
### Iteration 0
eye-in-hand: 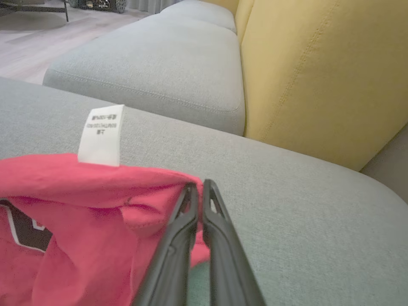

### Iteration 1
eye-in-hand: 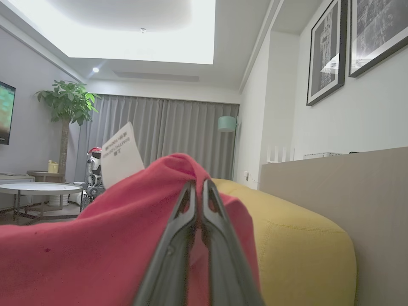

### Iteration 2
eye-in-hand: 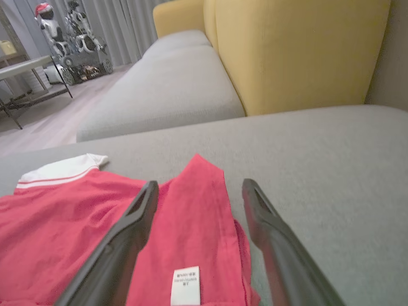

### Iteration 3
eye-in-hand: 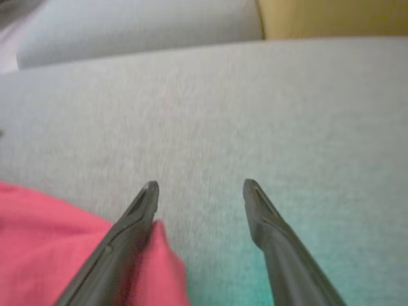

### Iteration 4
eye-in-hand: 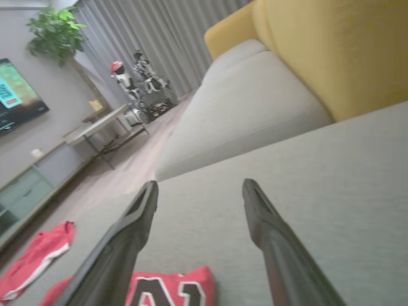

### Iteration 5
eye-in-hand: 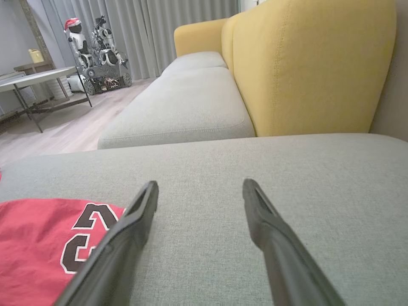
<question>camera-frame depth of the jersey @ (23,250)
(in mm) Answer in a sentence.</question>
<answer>From the viewpoint of this photo, the jersey @ (23,250) is 227 millimetres away.</answer>
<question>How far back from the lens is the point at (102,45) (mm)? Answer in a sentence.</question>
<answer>The point at (102,45) appears at a camera distance of 3197 millimetres.</answer>
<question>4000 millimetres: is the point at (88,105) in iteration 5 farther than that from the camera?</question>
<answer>no</answer>
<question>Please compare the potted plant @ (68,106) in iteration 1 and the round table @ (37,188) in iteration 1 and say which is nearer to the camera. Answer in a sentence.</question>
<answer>Of the potted plant @ (68,106) in iteration 1 and the round table @ (37,188) in iteration 1, nearest the camera position is the round table.</answer>
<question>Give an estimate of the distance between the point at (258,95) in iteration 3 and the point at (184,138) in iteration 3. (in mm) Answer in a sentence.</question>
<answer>The actual distance between the point at (258,95) in iteration 3 and the point at (184,138) in iteration 3 is close to 81 millimetres.</answer>
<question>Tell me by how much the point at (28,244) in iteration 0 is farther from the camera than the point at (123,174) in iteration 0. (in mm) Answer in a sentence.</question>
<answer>From the viewpoint, the point at (28,244) in iteration 0 is farther than the point at (123,174) in iteration 0 by approximately 42 millimetres.</answer>
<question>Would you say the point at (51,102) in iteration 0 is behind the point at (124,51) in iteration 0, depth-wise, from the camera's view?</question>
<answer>no</answer>
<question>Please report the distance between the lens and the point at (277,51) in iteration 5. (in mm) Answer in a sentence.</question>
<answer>The point at (277,51) in iteration 5 is at a depth of 549 millimetres.</answer>
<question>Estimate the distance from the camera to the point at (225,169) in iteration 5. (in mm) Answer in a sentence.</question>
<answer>From where the picture was taken, the point at (225,169) in iteration 5 is about 383 millimetres away.</answer>
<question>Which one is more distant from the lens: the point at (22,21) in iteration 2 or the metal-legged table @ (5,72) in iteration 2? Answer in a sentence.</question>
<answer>Comparing the metal-legged table @ (5,72) in iteration 2 and the point at (22,21) in iteration 2, the more distant object is the point at (22,21) in iteration 2.</answer>
